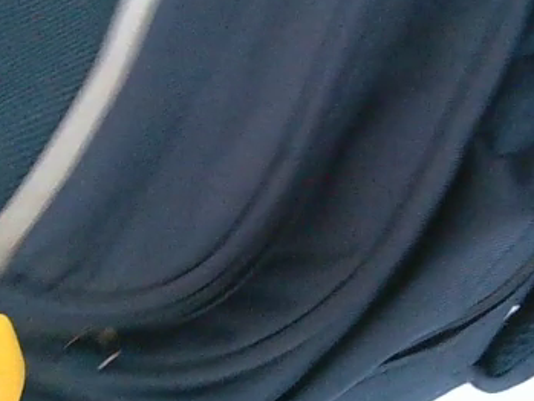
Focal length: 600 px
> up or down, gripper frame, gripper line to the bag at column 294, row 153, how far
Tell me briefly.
Move 0.3 inches up.
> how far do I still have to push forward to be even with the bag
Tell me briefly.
2.2 inches.
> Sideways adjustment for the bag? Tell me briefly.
Roughly 0.2 inches left.
